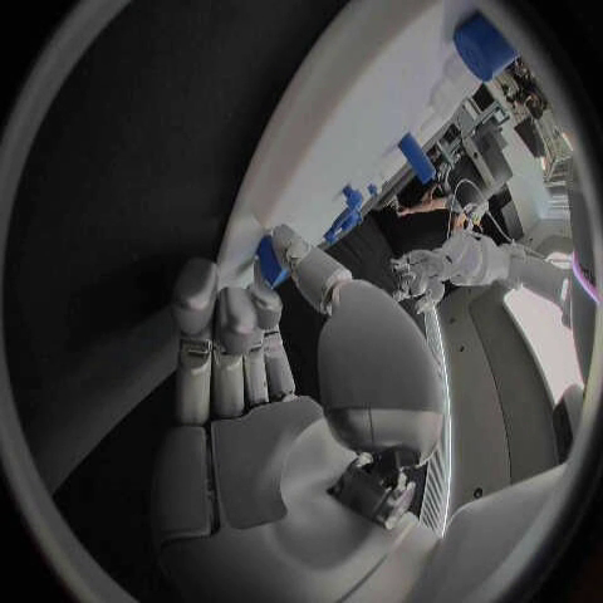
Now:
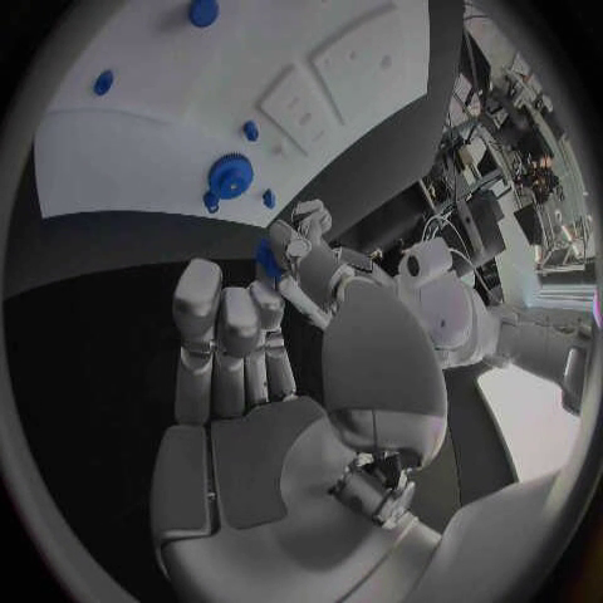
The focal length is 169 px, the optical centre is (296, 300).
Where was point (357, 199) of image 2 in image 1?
[394, 179]
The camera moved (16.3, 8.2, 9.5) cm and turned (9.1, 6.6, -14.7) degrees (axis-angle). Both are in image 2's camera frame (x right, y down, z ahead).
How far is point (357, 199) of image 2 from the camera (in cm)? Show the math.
Same point in image 1: (394, 179)
Lens distortion: too large to triangulate
Estimated depth ≈ 46.3 cm
